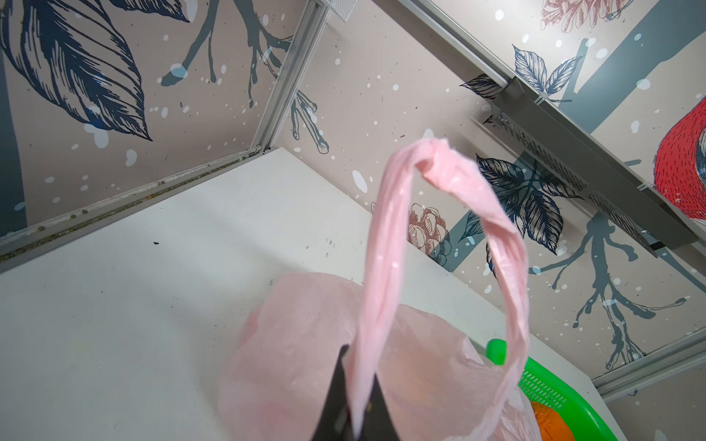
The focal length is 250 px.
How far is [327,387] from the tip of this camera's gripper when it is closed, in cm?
18.9

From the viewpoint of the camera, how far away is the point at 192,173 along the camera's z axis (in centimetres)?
48.9

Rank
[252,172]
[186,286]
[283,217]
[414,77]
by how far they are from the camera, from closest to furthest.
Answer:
1. [186,286]
2. [283,217]
3. [252,172]
4. [414,77]

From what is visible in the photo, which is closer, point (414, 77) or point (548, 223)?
point (414, 77)

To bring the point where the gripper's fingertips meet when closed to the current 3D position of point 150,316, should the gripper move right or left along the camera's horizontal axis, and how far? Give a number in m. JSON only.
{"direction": "left", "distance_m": 0.203}

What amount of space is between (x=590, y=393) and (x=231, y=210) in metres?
1.013

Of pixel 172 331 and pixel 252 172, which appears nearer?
pixel 172 331

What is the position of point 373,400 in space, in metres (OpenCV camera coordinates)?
(0.006, 0.047, 0.067)

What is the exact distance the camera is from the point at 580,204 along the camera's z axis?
0.603 m

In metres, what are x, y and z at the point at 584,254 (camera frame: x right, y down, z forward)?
(0.606, 0.094, 0.645)

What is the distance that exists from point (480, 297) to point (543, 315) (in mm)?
201

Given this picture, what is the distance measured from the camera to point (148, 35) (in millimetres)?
282

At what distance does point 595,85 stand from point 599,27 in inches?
3.85

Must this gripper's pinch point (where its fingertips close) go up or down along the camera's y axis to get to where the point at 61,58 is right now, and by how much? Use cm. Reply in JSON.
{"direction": "up", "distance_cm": 18.6}

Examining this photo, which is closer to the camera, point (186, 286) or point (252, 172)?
point (186, 286)

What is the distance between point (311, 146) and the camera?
26.54 inches

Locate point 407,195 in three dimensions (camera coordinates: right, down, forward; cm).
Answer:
(2.0, -0.7, 8.7)

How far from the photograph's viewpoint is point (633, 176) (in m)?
0.501

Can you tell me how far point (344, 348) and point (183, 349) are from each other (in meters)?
0.238

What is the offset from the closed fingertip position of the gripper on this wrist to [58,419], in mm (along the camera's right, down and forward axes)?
(-210, 86, 82)

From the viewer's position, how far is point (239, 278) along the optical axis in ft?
1.095

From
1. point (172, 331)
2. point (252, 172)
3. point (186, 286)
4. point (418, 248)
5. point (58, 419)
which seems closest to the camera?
point (58, 419)

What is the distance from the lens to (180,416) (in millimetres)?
212

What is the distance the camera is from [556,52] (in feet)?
1.646

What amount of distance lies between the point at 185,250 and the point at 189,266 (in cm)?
2.3

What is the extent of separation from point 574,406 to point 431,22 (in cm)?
69.0

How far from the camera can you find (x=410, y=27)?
1.729ft
